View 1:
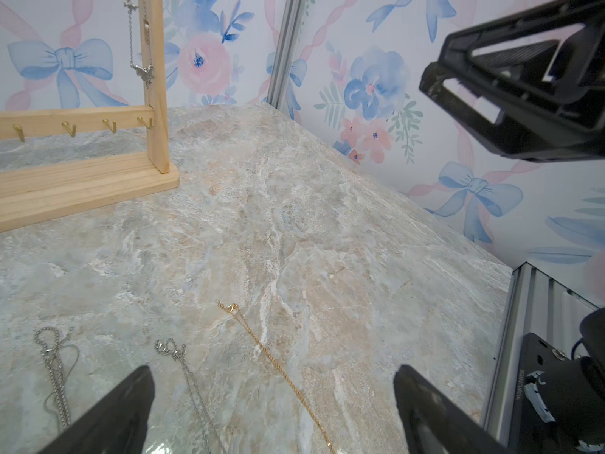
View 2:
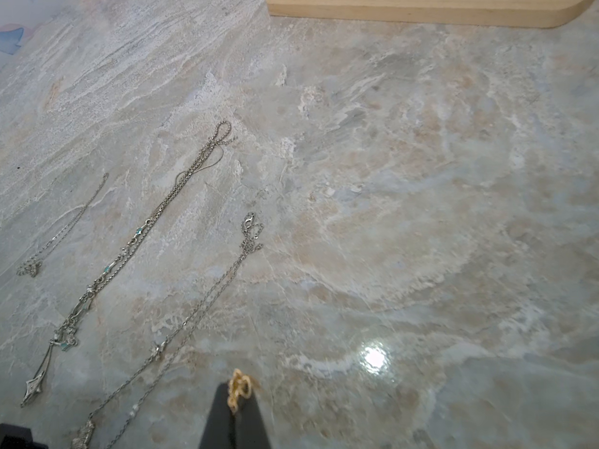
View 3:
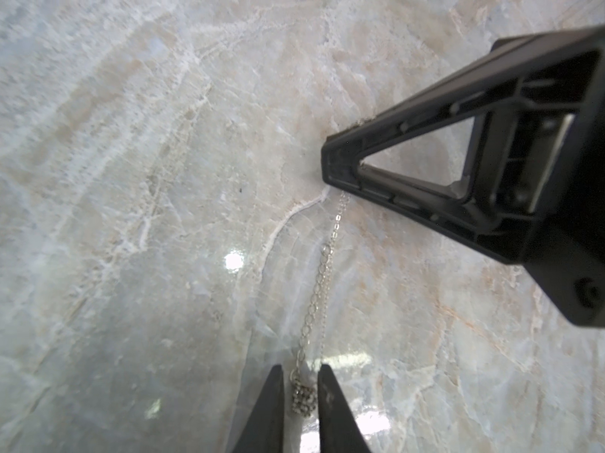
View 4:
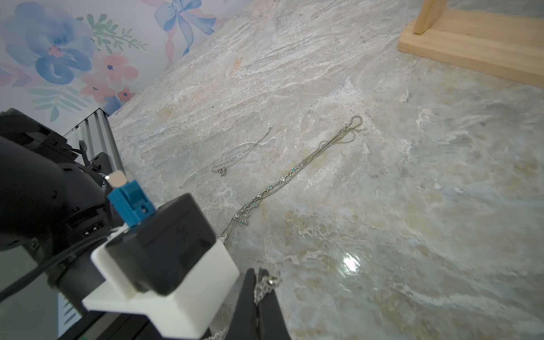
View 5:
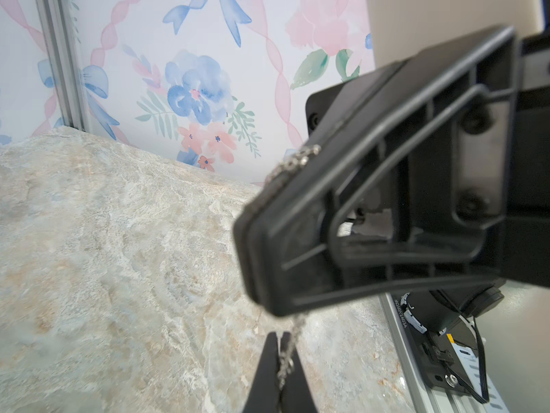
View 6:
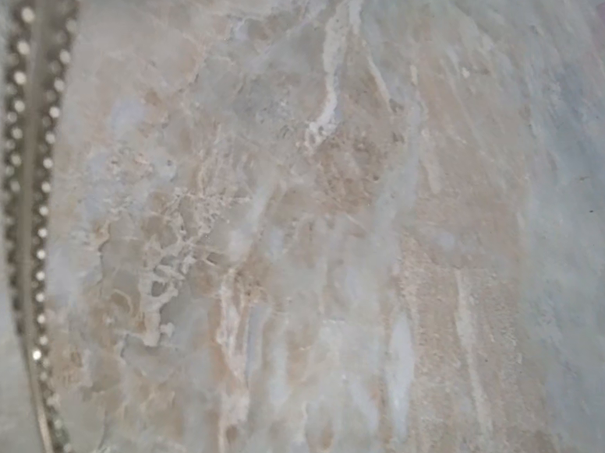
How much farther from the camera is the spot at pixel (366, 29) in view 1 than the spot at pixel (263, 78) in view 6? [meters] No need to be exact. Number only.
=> 0.41
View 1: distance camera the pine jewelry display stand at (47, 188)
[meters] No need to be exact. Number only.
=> 0.28
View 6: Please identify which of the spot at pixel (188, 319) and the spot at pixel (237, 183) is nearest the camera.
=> spot at pixel (188, 319)
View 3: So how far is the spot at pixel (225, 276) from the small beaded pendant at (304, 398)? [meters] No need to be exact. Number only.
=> 0.05
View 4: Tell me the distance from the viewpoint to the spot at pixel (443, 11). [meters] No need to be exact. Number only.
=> 0.28
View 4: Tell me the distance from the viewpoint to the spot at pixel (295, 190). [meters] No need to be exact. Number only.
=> 0.24
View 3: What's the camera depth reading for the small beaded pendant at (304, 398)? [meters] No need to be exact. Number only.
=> 0.10
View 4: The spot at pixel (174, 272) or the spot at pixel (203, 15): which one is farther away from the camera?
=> spot at pixel (203, 15)
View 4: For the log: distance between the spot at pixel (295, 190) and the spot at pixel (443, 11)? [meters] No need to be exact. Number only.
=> 0.33
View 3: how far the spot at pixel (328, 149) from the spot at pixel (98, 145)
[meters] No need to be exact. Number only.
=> 0.09
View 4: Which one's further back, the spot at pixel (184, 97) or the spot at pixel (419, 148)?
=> spot at pixel (184, 97)
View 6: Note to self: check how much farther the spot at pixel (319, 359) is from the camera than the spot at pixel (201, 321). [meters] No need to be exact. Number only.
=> 0.03
